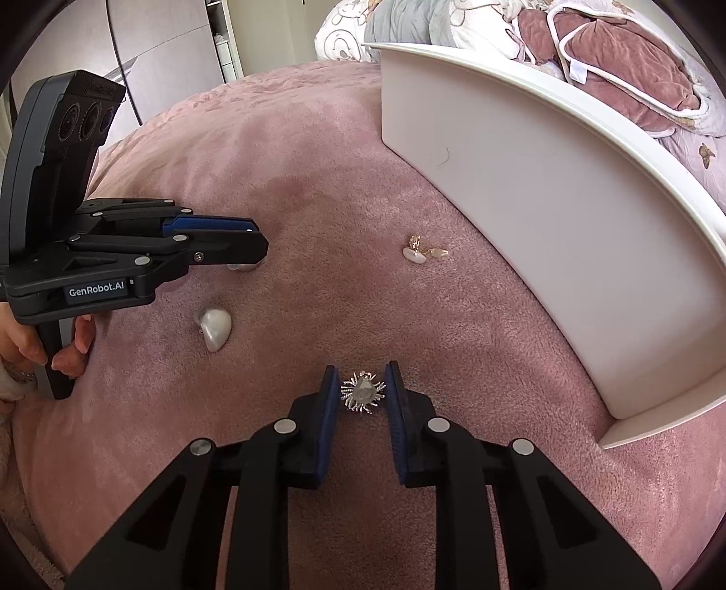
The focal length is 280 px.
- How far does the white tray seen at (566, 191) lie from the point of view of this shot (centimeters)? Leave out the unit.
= 8
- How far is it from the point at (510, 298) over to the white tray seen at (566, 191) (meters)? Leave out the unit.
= 0.07
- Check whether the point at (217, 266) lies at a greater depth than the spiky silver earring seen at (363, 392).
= Yes
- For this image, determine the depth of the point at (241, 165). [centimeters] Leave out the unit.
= 19
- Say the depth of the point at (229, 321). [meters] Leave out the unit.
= 0.13
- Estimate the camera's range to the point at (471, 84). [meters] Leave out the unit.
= 0.10
